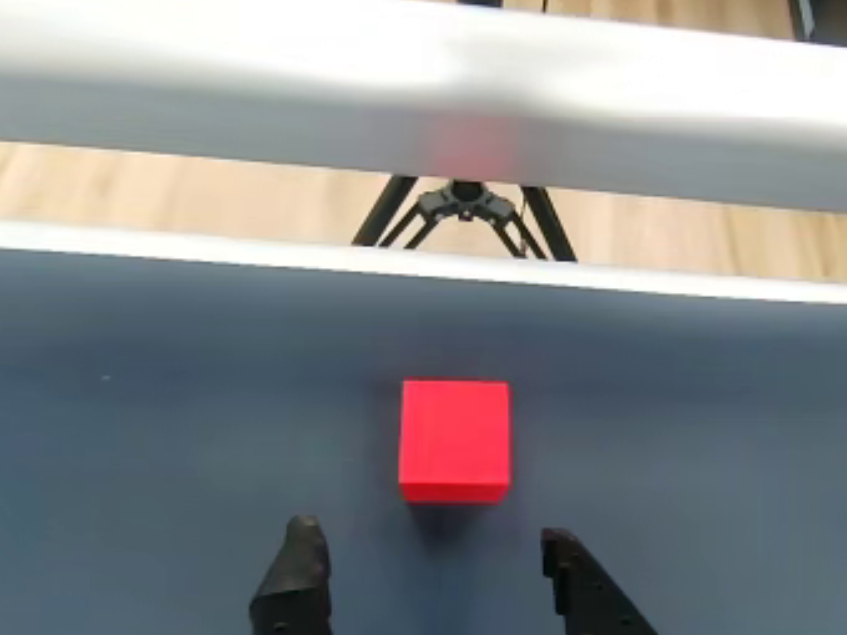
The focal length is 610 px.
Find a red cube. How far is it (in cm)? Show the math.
Pixel: (454, 459)
Edges: (402, 442), (509, 442)
Apparent size = 509 - 402 = 107 px
Real size ≈ 3.0 cm
Depth = focal length * real size / apparent size = 610 * 3.0 / 107 = 17.1 cm
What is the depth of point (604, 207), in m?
1.126
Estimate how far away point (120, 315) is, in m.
0.213
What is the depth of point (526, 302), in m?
0.225
